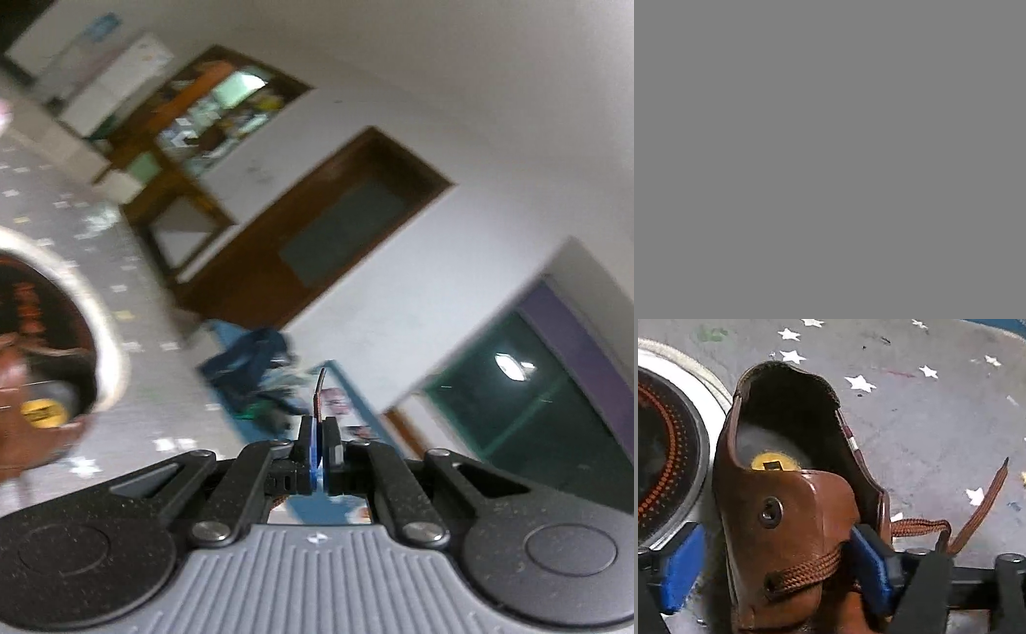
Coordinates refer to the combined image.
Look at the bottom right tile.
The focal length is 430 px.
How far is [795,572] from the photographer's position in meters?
0.15

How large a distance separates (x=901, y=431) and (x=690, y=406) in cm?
17.9

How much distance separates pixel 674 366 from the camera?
14.14 inches

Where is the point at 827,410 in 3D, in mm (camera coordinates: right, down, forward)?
(-2, -38, 247)

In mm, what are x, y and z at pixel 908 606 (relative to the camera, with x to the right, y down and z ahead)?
(15, 26, 82)

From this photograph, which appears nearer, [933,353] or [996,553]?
[996,553]

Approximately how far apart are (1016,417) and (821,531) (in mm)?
366

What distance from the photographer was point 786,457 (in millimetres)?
271

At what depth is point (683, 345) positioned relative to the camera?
0.38 m

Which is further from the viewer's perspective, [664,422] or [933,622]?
[664,422]

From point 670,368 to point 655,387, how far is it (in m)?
0.03

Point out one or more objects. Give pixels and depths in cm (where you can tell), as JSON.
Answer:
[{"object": "grey starred table", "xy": [919, 379], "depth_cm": 44.1}, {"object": "brown lace", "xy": [937, 530]}, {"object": "brown leather shoe", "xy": [791, 512], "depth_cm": 15.8}]

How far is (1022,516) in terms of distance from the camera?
0.33 meters

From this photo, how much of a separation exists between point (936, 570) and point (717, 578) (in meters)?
0.16

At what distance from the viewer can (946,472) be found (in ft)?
1.14

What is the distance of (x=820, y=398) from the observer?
247 millimetres

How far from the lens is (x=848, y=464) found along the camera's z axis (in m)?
0.24

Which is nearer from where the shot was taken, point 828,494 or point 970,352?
point 828,494
